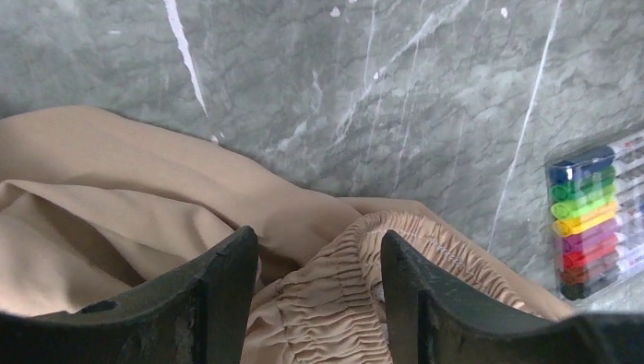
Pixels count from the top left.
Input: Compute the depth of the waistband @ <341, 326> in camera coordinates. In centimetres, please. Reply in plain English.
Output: 14.6 cm from the camera.
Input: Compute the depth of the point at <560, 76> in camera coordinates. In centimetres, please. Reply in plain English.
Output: 22.6 cm from the camera.
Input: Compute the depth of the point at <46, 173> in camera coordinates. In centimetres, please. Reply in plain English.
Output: 15.9 cm from the camera.
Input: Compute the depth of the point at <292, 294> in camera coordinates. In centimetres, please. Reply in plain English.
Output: 15.0 cm from the camera.
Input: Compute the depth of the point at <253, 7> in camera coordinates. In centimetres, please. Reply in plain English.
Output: 17.6 cm from the camera.
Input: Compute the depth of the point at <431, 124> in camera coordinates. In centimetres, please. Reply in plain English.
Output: 21.3 cm from the camera.
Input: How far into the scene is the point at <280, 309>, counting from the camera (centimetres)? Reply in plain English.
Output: It's 14.8 cm away.
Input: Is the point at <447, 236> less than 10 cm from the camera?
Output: No
